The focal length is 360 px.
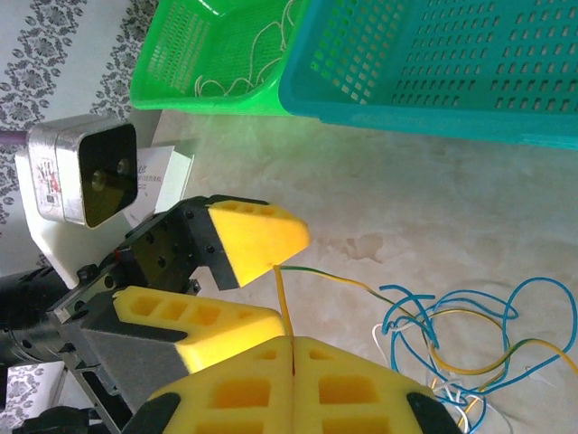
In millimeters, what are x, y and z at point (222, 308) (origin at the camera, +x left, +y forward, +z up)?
(25, 132, -33)

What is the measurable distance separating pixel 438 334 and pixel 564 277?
95 millimetres

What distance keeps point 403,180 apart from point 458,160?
50 mm

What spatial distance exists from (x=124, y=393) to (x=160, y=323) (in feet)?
0.098

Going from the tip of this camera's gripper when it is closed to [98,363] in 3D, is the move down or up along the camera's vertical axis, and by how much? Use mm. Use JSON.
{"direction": "down", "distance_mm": 19}

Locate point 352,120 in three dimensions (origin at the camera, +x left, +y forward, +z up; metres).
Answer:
(-0.046, 0.256, 0.072)

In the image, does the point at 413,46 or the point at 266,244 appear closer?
the point at 266,244

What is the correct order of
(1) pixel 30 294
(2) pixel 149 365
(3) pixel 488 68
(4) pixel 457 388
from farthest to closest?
(3) pixel 488 68 > (4) pixel 457 388 > (1) pixel 30 294 > (2) pixel 149 365

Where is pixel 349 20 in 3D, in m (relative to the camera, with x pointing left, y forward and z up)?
(-0.057, 0.328, 0.187)

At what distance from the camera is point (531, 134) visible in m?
0.178

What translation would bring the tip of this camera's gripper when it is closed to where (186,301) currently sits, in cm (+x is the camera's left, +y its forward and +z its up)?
(4.0, 4.2, 0.5)

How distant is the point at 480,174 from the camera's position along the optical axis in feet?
0.947

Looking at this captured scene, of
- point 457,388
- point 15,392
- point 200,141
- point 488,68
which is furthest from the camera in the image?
point 15,392

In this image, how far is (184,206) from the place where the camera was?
219mm

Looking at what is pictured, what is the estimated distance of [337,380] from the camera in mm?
71

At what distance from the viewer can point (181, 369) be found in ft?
0.384

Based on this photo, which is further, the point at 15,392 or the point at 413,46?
the point at 15,392

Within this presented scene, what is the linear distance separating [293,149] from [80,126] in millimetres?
309

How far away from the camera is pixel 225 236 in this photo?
22.0 cm

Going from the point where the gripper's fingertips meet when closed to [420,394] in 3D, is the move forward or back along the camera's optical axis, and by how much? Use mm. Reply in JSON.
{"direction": "back", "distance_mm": 30}

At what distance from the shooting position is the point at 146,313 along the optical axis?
134 millimetres

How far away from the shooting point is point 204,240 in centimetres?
22.4

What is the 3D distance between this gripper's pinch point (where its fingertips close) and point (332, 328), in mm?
259

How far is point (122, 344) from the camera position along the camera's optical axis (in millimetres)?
118

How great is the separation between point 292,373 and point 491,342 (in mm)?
241

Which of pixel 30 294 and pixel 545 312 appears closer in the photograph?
pixel 30 294
